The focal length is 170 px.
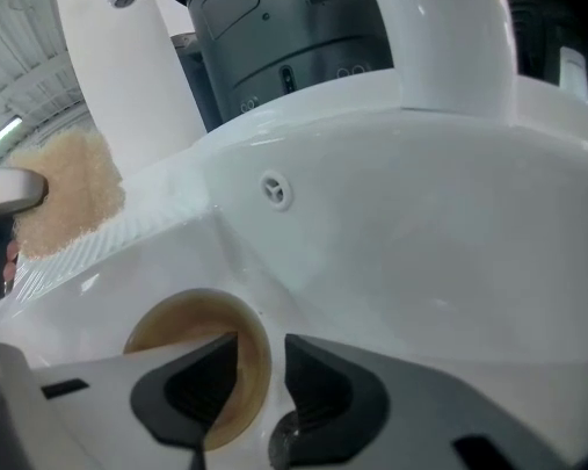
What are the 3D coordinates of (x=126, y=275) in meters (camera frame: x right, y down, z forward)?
(-0.161, 0.037, 0.121)

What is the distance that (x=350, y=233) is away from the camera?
88mm

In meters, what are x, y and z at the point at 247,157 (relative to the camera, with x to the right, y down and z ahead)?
(-0.030, -0.054, 0.113)

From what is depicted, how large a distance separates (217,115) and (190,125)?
104mm

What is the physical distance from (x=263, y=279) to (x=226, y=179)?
0.334ft

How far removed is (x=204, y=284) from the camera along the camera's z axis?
164mm

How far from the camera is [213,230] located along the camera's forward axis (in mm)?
175

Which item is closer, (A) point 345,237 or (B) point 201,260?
(A) point 345,237

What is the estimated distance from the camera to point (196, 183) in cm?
20.1

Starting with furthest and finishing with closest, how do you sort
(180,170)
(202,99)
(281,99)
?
1. (202,99)
2. (180,170)
3. (281,99)

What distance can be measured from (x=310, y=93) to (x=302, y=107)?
0.058ft

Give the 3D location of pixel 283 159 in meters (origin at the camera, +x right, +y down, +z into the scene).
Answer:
(-0.005, -0.042, 0.095)

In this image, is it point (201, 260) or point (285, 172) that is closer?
point (285, 172)

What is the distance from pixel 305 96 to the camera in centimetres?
15.3

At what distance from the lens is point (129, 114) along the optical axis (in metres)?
0.237

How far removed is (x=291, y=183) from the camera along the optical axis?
0.099 meters

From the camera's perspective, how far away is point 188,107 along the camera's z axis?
1.094 ft

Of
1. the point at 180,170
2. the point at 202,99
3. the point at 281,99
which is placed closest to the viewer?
the point at 281,99

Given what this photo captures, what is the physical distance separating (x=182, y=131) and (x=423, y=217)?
482 mm

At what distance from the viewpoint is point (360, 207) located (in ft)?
0.257

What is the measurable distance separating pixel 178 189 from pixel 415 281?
1.068 feet

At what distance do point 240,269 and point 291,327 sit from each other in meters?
0.083

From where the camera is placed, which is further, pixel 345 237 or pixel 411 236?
pixel 345 237
